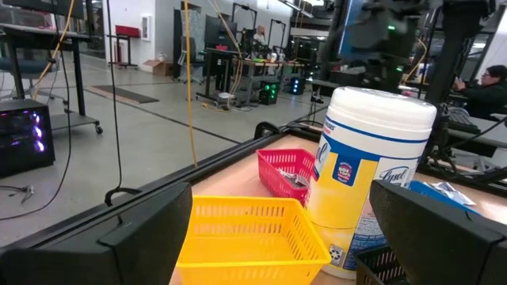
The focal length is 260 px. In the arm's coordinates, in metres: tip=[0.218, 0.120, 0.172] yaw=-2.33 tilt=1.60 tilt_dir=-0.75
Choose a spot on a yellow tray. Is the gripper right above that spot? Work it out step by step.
Yellow tray: pixel (254, 245)
Where the gripper would land: below the image
Offset right in the image: about 0.011 m
Offset up in the image: about 0.176 m
Image right, in the arm's axes = (cos(yaw), sin(yaw)) = (cos(-2.33), sin(-2.33)) = (-0.688, -0.725)
Image up, in the arm's axes = (-sin(yaw), cos(yaw)) = (0.725, -0.688)
Move = offset right * image right + offset up * image up = 0.011 * (-0.688, -0.725) + 0.176 * (0.725, -0.688) = (0.120, -0.129) m
New position = tip + move = (0.218, 0.120) + (0.120, -0.129) = (0.338, -0.009) m
Length of the move = sqrt(0.120^2 + (-0.129)^2) = 0.176 m
Lined up (within 0.02 m)? 0.176 >= 0.02, so no
